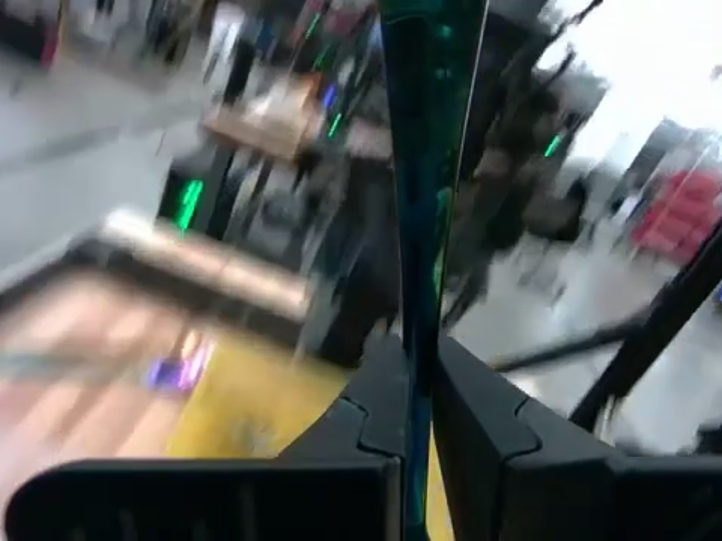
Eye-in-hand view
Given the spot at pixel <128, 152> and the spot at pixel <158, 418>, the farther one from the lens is the spot at pixel <128, 152>.
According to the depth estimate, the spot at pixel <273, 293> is 75.5 centimeters from the camera.
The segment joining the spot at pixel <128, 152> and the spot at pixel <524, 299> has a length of 297.7 centimeters.
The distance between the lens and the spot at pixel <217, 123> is 157.7 centimeters.
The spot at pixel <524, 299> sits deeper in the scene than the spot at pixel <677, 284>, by 309.2 centimeters.
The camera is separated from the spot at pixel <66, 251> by 63.5 centimeters.
